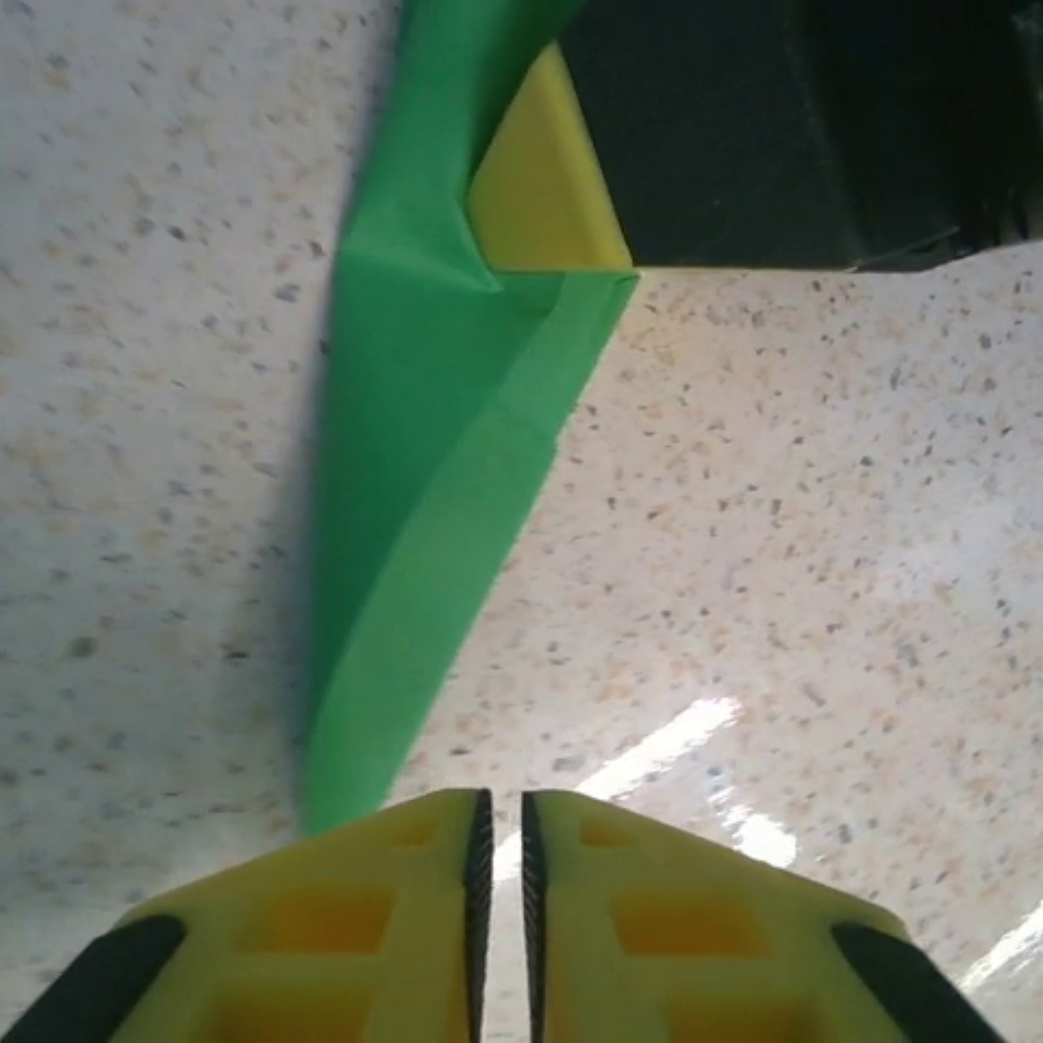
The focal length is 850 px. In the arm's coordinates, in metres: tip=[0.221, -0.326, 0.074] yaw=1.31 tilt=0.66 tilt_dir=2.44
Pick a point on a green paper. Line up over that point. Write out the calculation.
Green paper: at (463, 363)
Spot straight below the gripper: (402, 750)
Gap right in the image ≈ 0.009 m
Gap up in the image ≈ 0.070 m
Image right, in the arm's axes = (cos(yaw), sin(yaw)) = (cos(1.31), sin(1.31)) = (0.258, 0.966)
Image up, in the arm's axes = (-sin(yaw), cos(yaw)) = (-0.966, 0.258)
Move = gap right × image right + gap up × image up = 0.009 × (0.258, 0.966) + 0.070 × (-0.966, 0.258) = (-0.065, 0.027) m
Goal = tip + move = (0.221, -0.326) + (-0.065, 0.027) = (0.156, -0.299) m
Length of the move = √((-0.065)² + 0.027²) = 0.070 m
Lined up to begin with (within 0.02 m)? 0.070 ≥ 0.02, so no
